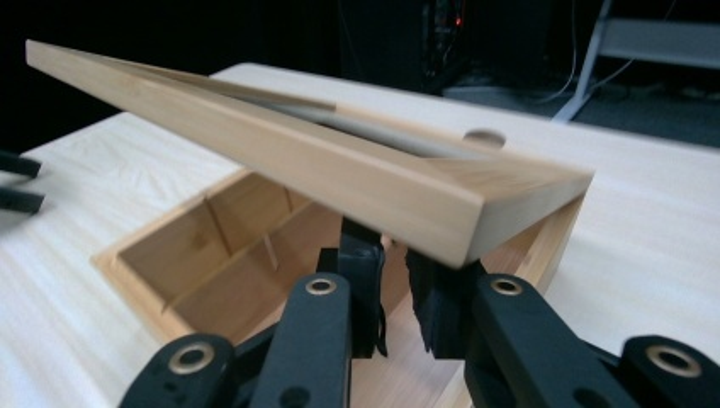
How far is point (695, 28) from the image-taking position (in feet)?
4.711

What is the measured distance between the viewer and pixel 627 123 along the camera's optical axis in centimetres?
164.7

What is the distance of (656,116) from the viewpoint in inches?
65.66

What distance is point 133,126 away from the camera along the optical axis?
0.569 meters

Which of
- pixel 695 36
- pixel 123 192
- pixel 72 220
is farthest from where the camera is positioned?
pixel 695 36

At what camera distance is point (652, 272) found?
27.4 centimetres

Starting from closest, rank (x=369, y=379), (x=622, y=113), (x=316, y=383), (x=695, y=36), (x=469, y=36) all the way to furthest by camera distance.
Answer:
(x=316, y=383), (x=369, y=379), (x=695, y=36), (x=622, y=113), (x=469, y=36)

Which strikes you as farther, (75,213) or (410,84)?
(410,84)

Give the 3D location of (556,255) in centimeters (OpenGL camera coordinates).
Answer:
(11.6, -3.1, -21.6)

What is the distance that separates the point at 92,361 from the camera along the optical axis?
0.259 metres

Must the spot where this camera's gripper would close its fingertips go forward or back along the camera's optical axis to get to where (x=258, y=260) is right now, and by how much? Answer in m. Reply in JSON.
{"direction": "forward", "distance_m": 0.126}

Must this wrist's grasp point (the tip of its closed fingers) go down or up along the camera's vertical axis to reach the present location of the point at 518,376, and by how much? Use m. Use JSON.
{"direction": "down", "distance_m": 0.018}

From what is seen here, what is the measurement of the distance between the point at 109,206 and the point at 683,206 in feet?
1.877

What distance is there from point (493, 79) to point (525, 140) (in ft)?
6.459

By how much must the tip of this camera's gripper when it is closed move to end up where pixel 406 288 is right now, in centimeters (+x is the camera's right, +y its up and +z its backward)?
(2.6, -5.6, -16.2)

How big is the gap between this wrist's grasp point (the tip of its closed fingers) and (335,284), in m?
0.044

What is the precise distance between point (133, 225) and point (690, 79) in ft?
7.792

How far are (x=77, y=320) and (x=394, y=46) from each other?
1821mm

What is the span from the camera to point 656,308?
25.2cm

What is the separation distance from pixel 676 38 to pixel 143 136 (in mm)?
1941

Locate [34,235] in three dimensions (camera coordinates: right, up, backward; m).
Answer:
(-0.337, -0.033, -0.380)

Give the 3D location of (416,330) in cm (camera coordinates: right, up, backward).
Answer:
(3.9, -8.7, -25.1)

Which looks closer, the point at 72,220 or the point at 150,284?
the point at 150,284

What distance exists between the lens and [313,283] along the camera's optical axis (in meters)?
0.072

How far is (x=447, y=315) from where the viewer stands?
7.7cm

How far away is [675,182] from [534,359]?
0.413 meters

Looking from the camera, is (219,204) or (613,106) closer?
(219,204)
